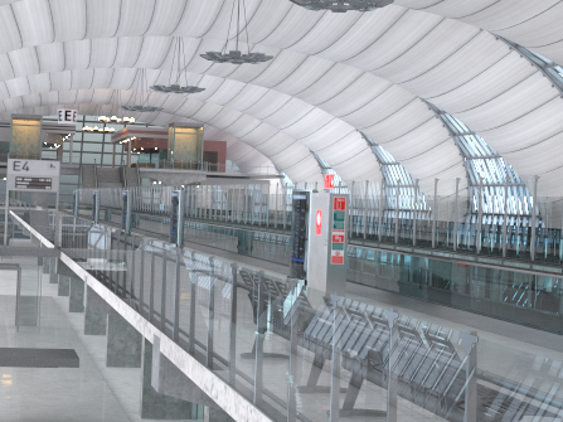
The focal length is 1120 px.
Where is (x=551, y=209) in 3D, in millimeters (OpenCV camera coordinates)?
(4012, -24, 17371)

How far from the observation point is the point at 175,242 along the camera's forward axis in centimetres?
3355

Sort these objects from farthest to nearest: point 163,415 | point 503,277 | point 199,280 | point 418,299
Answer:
point 163,415
point 418,299
point 503,277
point 199,280

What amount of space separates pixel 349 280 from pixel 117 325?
76.9 ft

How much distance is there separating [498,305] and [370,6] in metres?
28.8

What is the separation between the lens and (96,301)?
920 inches

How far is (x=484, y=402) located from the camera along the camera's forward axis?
4.98 m

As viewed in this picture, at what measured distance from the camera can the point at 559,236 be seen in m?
17.1

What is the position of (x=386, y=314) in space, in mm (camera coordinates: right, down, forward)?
(557, 557, 6153)

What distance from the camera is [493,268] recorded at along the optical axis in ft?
51.5

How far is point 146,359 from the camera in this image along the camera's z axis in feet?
110

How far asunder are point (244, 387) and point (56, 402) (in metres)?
26.9

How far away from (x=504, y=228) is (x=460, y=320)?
9.44ft

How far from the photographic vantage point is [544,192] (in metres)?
17.6

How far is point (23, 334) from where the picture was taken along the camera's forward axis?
167ft

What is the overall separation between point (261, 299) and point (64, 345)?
40.6 metres

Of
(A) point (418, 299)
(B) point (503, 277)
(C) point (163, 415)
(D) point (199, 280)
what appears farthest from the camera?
(C) point (163, 415)

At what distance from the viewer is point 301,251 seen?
20359 millimetres

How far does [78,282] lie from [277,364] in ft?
183

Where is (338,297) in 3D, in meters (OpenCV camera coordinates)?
(0.34, 0.53, 6.96)

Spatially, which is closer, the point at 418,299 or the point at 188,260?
the point at 188,260

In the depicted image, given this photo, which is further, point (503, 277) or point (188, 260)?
point (503, 277)
